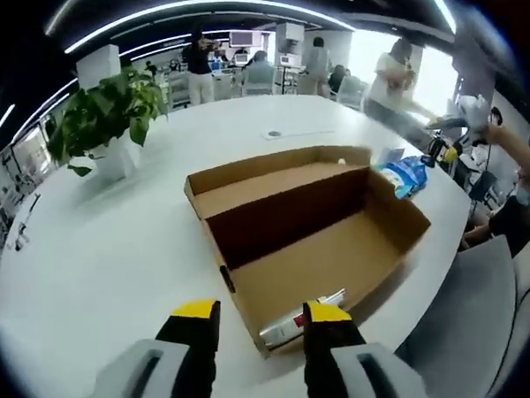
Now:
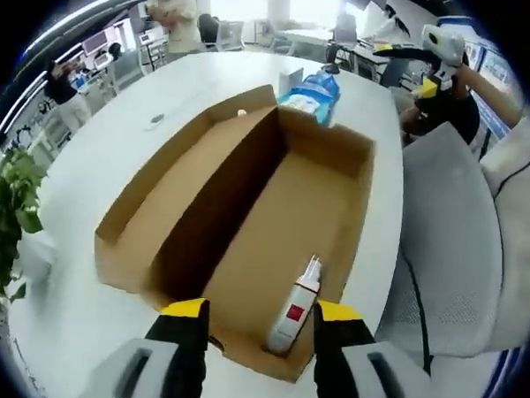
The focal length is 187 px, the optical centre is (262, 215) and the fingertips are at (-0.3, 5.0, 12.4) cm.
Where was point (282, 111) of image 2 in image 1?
[371, 173]
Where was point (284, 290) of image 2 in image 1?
[301, 303]
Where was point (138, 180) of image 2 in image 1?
[241, 164]
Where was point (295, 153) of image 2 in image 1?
[365, 214]
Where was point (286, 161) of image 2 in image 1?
[355, 217]
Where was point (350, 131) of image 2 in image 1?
[414, 207]
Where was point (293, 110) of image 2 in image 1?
[381, 176]
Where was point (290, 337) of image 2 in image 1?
[285, 336]
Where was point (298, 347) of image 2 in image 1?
[289, 345]
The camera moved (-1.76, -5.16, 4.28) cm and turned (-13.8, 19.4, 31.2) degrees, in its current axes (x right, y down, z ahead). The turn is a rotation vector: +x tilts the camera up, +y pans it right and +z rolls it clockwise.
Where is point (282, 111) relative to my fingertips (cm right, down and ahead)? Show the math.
Match in image 1: (371, 173)
Lens distortion: too large to triangulate
Depth ~ 24.1 cm
Right of the camera ~ 2.9 cm
Down from the camera ~ -15.1 cm
Offset = (right, down, depth) - fingertips = (2.9, -15.1, 24.1) - (-0.3, 5.0, 12.4) = (3.2, -20.1, 11.7) cm
Between the fingers? no
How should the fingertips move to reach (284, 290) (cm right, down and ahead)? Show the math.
Match in image 1: (301, 303)
Lens distortion: small
Without the rotation = (301, 303) rotated by (13.8, -19.4, -31.2) degrees = (264, 239)
Parallax in y = 239 - 290 = -51 px
Pixels from centre = 239 - 215 = 24 px
Depth = (focal length * move down - pixels from centre * move ahead) / parallax = (187 * (-5.16) - 24 * 4.28) / (-51) = (-964.92 - 102.72) / (-51) = -1067.64 / (-51) = 20.9 cm
Right of the camera ~ 2.6 cm
Down from the camera ~ 8.9 cm
Offset = (right, down, depth) - fingertips = (2.6, 8.9, 20.9) - (-0.3, 5.0, 12.4) = (2.9, 3.9, 8.5) cm
Between the fingers? no
